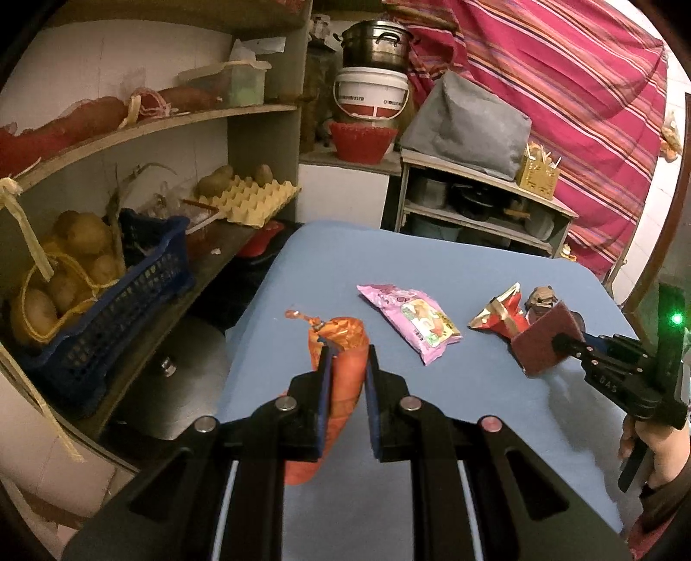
(1) At what distance from the camera does the spot at pixel (321, 382) appear? Use a full sentence.
Solution: In camera coordinates, the spot at pixel (321, 382) has a depth of 8.9 centimetres.
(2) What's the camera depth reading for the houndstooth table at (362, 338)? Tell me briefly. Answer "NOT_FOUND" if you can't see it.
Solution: NOT_FOUND
(3) Locate the egg tray and estimate the distance from the camera (centimeters). Answer "NOT_FOUND" if you can't see it.
Solution: (259, 199), 69.2 centimetres
(4) Is the orange snack wrapper at (343, 345) less than 30 centimetres away from where the picture was taken? (Y/N)
Answer "NOT_FOUND" if you can't see it.
Solution: Y
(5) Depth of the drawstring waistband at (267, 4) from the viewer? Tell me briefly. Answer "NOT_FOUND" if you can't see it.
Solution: NOT_FOUND
(6) The spot at pixel (473, 312) to the spot at pixel (427, 326), how far? Use a full sentence.
Solution: The distance from the spot at pixel (473, 312) to the spot at pixel (427, 326) is 10.0 centimetres.
